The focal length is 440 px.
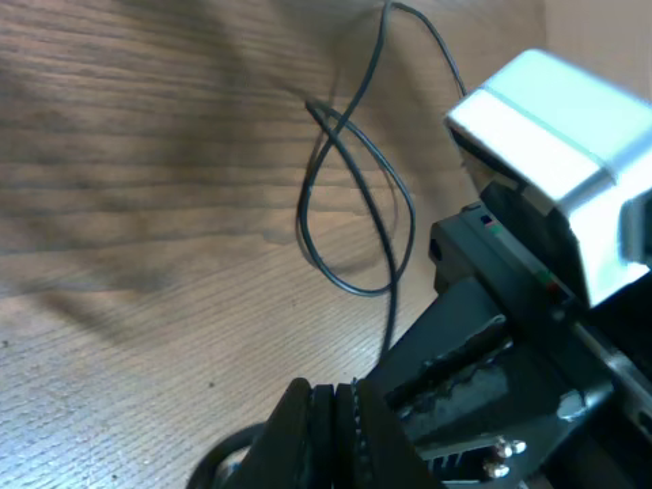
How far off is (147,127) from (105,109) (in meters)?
0.020

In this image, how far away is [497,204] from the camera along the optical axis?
0.113 metres

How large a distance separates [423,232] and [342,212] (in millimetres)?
127

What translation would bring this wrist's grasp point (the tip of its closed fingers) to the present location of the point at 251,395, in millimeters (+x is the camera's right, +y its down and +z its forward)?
(-41, 49, 148)

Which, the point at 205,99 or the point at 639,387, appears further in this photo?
the point at 205,99

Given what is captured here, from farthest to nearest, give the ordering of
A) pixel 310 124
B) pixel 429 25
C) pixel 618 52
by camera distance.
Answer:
pixel 618 52
pixel 429 25
pixel 310 124

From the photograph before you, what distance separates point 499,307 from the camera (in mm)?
125

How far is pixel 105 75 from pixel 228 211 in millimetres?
84

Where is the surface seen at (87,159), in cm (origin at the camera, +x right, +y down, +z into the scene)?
(-9.8, -3.5, 18.1)

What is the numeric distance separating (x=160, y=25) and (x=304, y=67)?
0.105 m

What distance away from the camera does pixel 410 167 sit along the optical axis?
1.323 ft

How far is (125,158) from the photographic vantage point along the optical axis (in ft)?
0.636

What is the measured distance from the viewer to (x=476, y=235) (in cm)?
14.1

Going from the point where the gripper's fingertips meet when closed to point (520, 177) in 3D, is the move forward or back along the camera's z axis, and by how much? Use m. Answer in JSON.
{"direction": "back", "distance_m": 0.018}

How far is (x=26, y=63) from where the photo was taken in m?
0.165

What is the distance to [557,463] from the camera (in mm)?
127

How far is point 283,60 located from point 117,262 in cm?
16.3

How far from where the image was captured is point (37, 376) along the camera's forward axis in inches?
6.41

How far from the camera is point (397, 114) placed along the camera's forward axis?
1.278 ft

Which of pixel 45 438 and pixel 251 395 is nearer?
pixel 45 438

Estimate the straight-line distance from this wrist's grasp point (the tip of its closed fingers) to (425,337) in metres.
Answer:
0.043

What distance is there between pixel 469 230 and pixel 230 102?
158 mm

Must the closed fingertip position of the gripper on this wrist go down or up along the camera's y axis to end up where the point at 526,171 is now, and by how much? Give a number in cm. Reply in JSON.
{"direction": "up", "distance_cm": 4.7}

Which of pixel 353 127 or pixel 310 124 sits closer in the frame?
pixel 310 124

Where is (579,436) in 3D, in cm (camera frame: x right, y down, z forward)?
(6.9, 5.3, 11.9)

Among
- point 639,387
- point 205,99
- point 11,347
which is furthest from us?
point 205,99

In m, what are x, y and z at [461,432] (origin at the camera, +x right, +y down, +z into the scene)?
(0.034, 0.047, 0.109)
